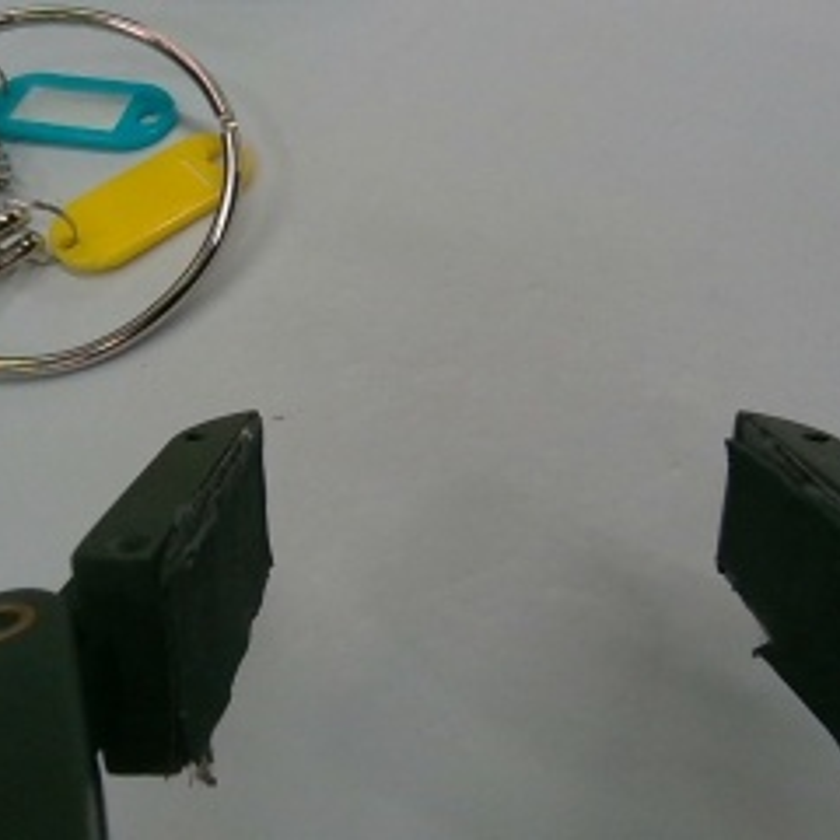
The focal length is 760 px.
Please report the distance between the lens and the blue tag @ (127, 110). 183 mm
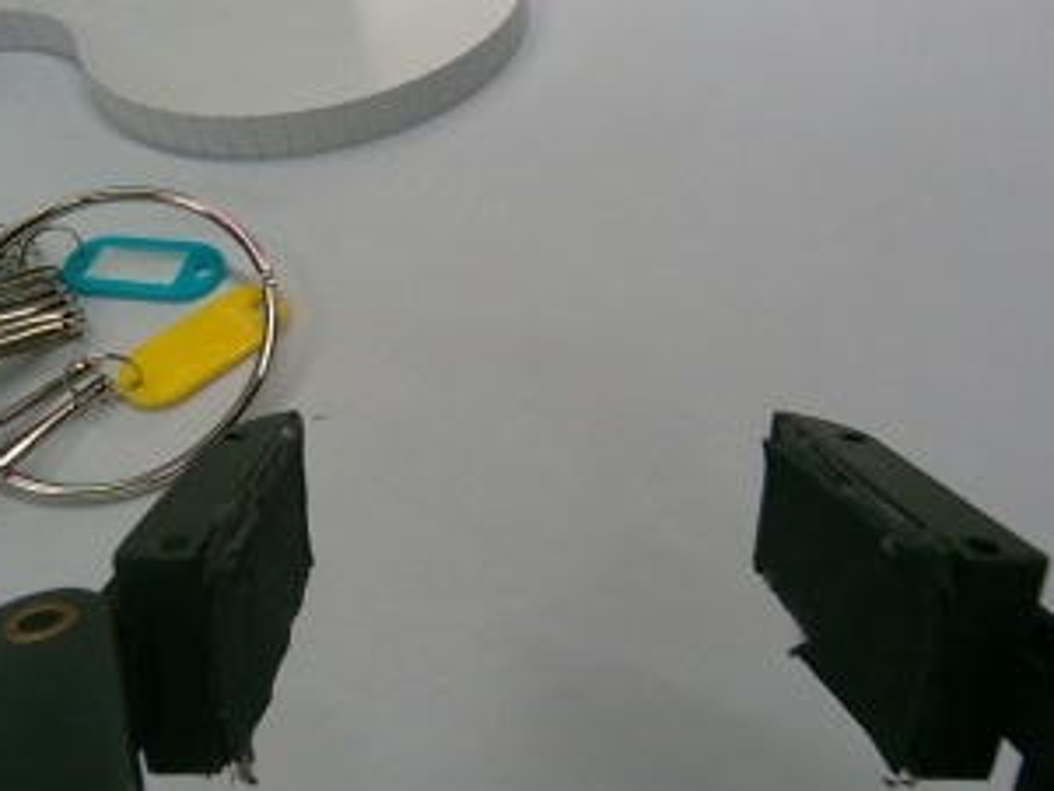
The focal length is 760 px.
Please report the distance between the lens and the blue tag @ (120, 267). 220 mm
